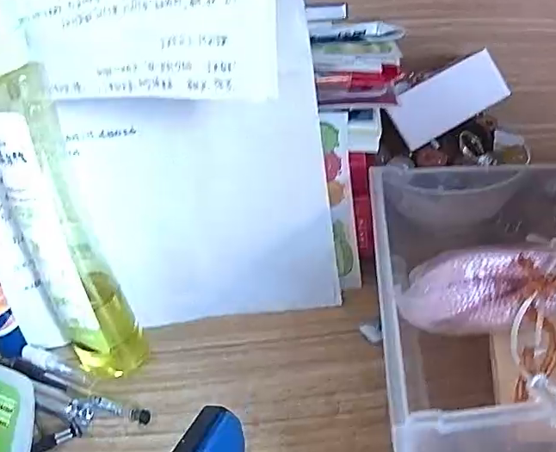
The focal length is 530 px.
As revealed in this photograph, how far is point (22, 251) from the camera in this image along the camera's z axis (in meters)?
0.291

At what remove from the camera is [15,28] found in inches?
8.06

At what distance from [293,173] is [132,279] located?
116 millimetres

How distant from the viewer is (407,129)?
0.996ft

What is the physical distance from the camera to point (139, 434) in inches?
9.88

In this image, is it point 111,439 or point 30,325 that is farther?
point 30,325

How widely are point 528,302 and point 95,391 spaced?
232mm

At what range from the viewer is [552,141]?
14.82 inches

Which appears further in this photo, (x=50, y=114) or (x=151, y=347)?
(x=151, y=347)

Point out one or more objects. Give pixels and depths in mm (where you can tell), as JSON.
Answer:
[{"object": "pink pouch", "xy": [482, 289], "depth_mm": 181}, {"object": "yellow spray bottle", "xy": [52, 212], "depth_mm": 232}, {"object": "clear plastic bin", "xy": [430, 444]}]

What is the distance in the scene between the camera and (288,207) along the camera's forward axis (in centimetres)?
27.3

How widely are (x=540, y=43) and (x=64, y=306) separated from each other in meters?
0.355

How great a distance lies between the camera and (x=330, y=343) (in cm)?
28.0

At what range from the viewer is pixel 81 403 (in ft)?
0.862

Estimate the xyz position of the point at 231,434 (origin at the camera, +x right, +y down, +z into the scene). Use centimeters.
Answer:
(-1.2, 4.3, 10.7)

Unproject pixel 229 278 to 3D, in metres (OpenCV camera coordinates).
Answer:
(-0.028, 0.029, 0.301)

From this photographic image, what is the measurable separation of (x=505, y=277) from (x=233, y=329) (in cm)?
17.2
